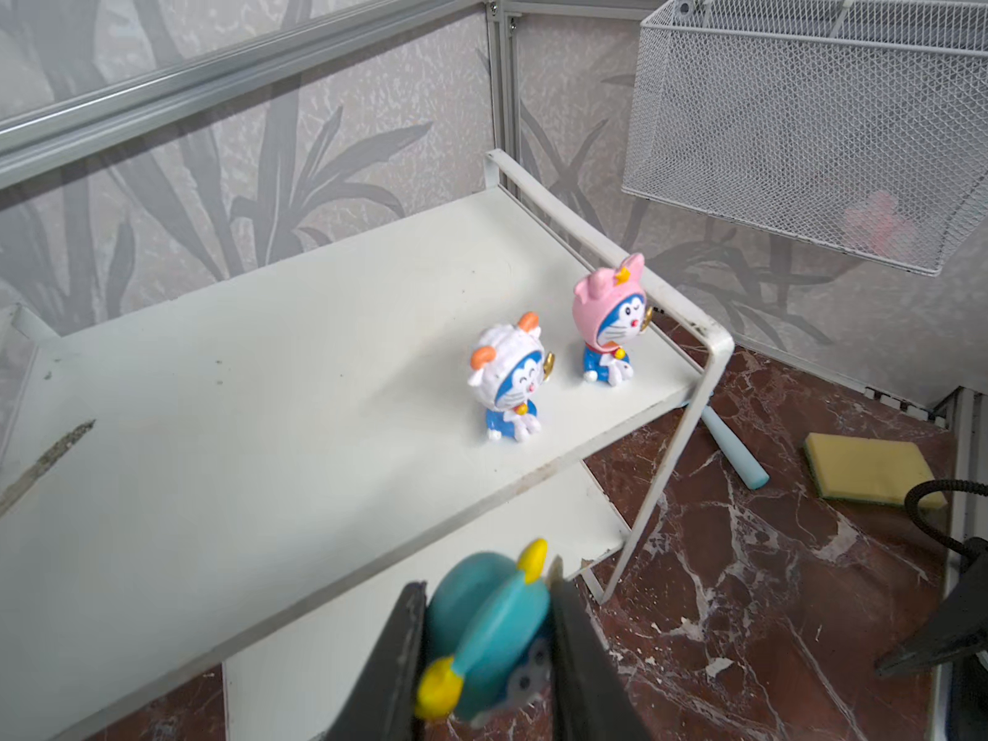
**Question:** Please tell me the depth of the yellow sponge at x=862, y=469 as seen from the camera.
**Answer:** 47.5 centimeters.

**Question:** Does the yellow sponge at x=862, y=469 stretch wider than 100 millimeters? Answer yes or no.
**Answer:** No.

